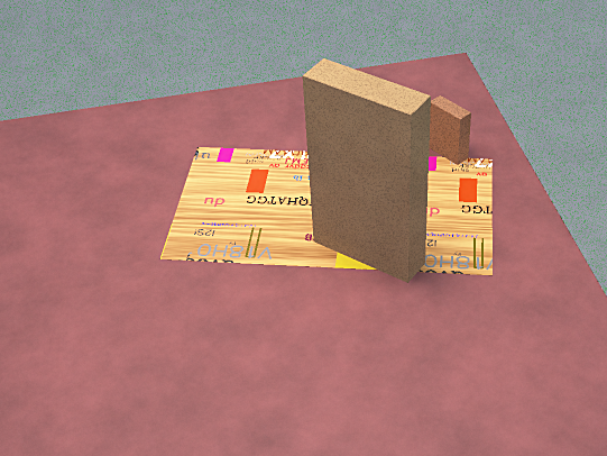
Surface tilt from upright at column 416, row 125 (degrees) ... 0 degrees
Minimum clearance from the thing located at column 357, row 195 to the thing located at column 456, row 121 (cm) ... 17.2 cm
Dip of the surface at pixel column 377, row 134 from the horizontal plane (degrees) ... 90 degrees
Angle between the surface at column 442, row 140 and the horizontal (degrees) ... 90 degrees
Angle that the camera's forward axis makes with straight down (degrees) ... 48 degrees
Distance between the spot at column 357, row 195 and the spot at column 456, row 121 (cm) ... 21.3 cm
